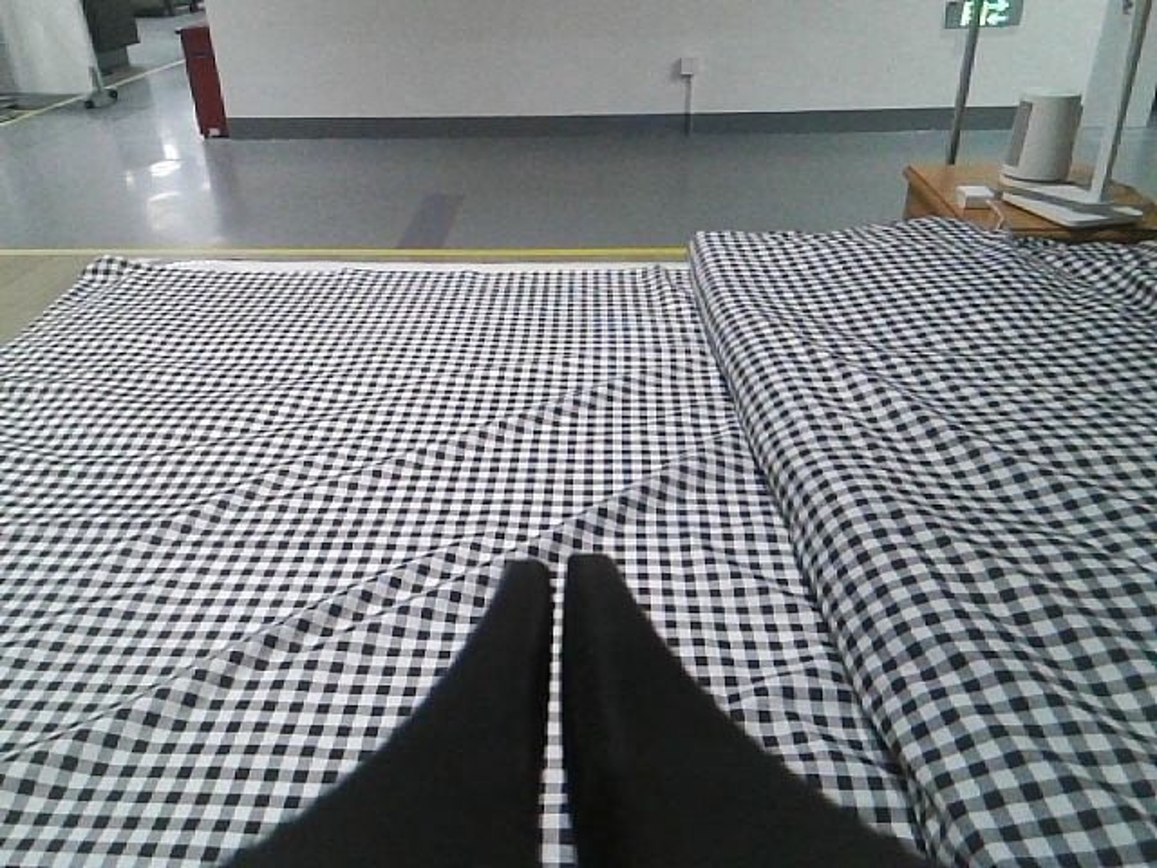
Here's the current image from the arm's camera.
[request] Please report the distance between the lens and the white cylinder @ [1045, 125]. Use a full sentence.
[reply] The distance between the lens and the white cylinder @ [1045, 125] is 1.81 m.
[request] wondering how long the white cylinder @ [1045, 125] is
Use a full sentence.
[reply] The length of the white cylinder @ [1045, 125] is about 0.18 m.
